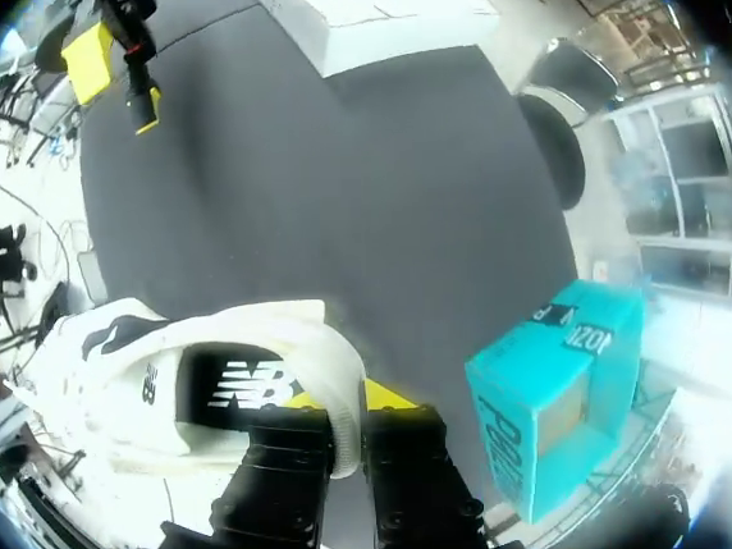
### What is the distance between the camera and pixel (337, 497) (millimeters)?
Its depth is about 351 mm.

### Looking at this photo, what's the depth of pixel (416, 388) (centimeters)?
Around 34.9 cm.

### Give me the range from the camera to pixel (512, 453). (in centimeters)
It's about 27.5 cm away.

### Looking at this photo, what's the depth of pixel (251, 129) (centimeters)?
That's 28.0 cm.

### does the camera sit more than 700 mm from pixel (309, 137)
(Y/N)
N

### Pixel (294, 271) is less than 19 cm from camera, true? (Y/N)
N

